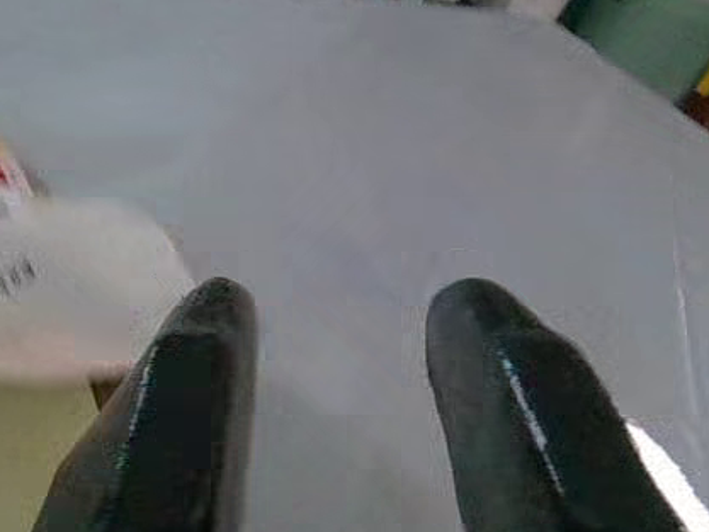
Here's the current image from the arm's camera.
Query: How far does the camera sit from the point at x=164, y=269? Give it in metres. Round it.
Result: about 0.20m
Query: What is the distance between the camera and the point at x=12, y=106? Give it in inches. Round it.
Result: about 10in
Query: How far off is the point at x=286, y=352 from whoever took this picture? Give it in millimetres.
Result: about 217mm
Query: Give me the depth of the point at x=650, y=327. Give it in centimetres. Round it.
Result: about 31cm
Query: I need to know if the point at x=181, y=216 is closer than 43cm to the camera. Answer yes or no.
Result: yes
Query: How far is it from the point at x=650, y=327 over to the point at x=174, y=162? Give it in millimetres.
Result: about 212mm
